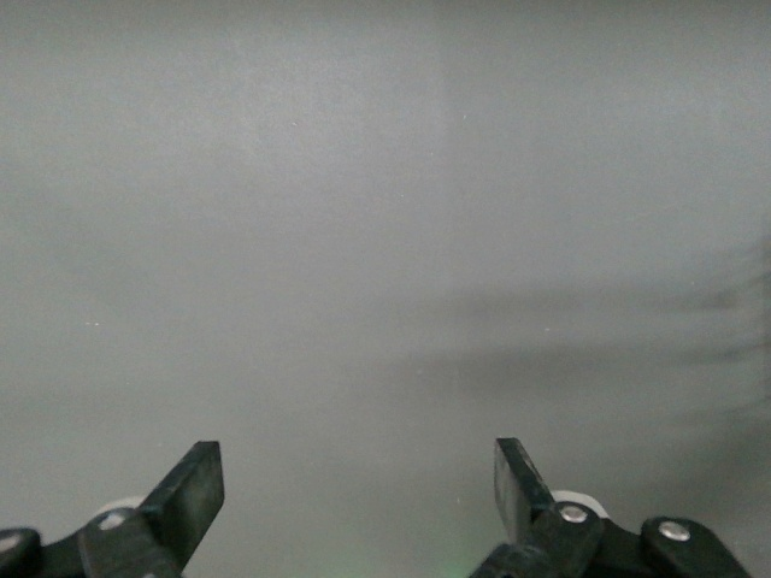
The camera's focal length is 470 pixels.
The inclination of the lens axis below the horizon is 78 deg.
